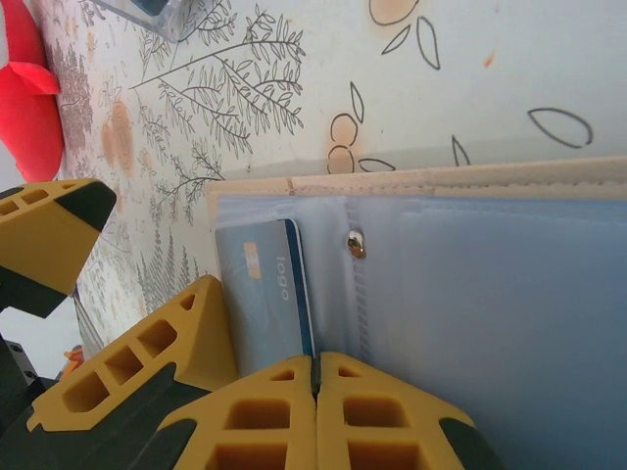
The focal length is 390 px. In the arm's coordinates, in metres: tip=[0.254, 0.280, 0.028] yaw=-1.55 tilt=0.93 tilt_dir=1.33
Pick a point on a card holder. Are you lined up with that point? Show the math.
Card holder: at (470, 295)
Where the gripper would land if it went straight down: (350, 359)
Offset right in the picture ≈ 0.031 m
Offset up in the picture ≈ 0.027 m
Picture right, in the arm's axes = (cos(yaw), sin(yaw)) = (cos(-1.55), sin(-1.55)) = (0.021, -1.000)
Picture up, in the arm's axes = (-sin(yaw), cos(yaw)) = (1.000, 0.021)
Move = offset right × picture right + offset up × picture up = 0.031 × (0.021, -1.000) + 0.027 × (1.000, 0.021) = (0.028, -0.030) m
Target = tip + move = (0.254, 0.280) + (0.028, -0.030) = (0.282, 0.250) m
Distance to move = √(0.028² + (-0.030)²) = 0.041 m
Lined up (within 0.02 m)? 0.041 ≥ 0.02, so no
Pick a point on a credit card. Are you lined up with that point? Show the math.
Credit card: at (265, 295)
Where the gripper would land if it went straight down: (350, 359)
Offset right in the picture ≈ -0.030 m
Offset up in the picture ≈ 0.011 m
Picture right, in the arm's axes = (cos(yaw), sin(yaw)) = (cos(-1.55), sin(-1.55)) = (0.021, -1.000)
Picture up, in the arm's axes = (-sin(yaw), cos(yaw)) = (1.000, 0.021)
Move = offset right × picture right + offset up × picture up = -0.030 × (0.021, -1.000) + 0.011 × (1.000, 0.021) = (0.010, 0.030) m
Target = tip + move = (0.254, 0.280) + (0.010, 0.030) = (0.264, 0.310) m
Distance to move = √(0.010² + 0.030²) = 0.032 m
Lined up (within 0.02 m)? 0.032 ≥ 0.02, so no
